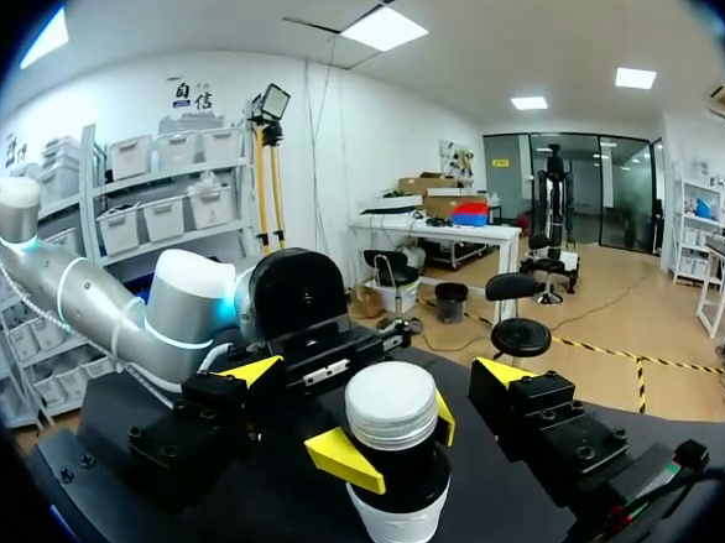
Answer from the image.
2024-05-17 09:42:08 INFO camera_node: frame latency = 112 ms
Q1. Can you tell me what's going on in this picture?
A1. Black grippers with yellow tips are around a container with a ribbed lid, beside a silver robot arm in a room with shelves of bins, a cluttered table and stools.

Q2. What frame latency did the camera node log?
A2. The camera node logged a frame latency of 112 ms.

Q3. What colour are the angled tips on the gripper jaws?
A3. Yellow

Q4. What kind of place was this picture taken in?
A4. A robotics lab or workshop

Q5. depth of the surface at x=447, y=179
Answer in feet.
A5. 10.4 feet

